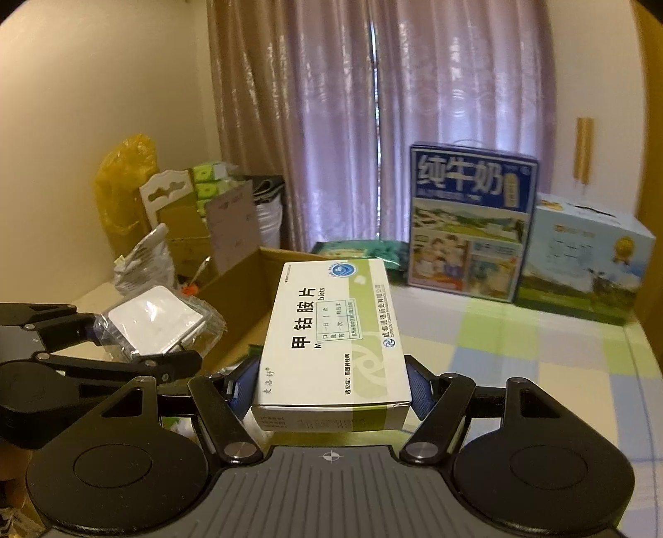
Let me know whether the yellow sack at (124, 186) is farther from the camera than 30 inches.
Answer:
yes
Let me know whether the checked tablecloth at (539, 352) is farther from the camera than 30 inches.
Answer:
no
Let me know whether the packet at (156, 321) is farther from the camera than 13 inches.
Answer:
no
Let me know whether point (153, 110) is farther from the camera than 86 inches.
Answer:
no
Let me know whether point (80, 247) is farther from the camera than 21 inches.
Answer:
yes
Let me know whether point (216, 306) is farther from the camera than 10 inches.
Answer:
yes
